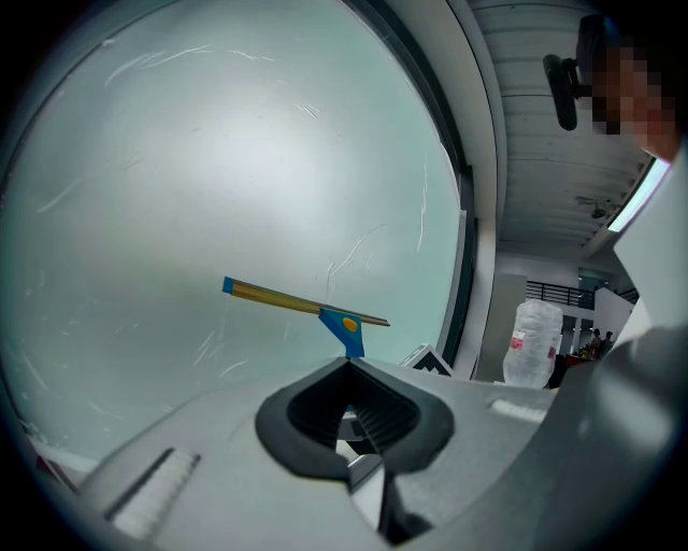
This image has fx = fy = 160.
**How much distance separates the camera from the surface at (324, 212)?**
Close to 22.2 centimetres.

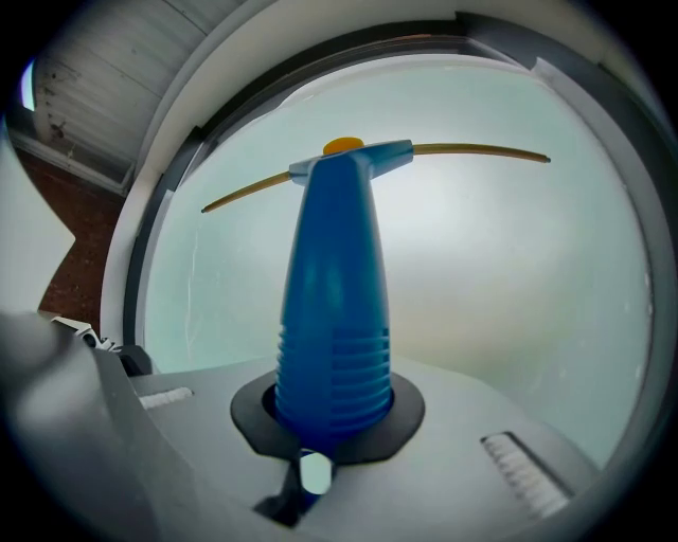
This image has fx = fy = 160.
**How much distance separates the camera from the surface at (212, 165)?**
Close to 38.5 centimetres.

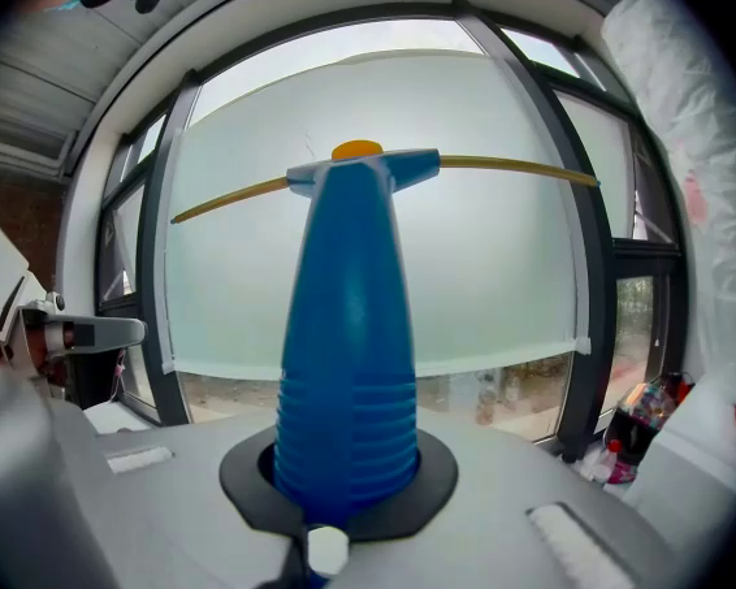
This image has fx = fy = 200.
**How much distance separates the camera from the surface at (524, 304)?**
Close to 50.3 centimetres.

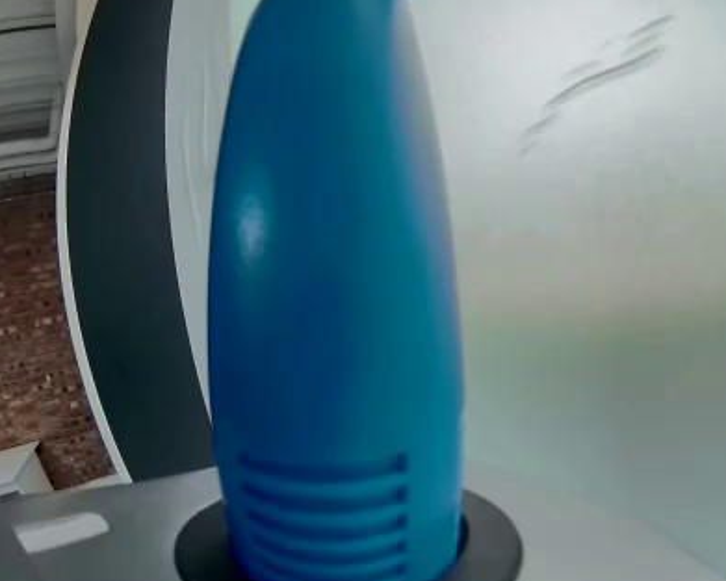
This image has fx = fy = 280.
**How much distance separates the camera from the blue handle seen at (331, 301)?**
Close to 3.9 centimetres.

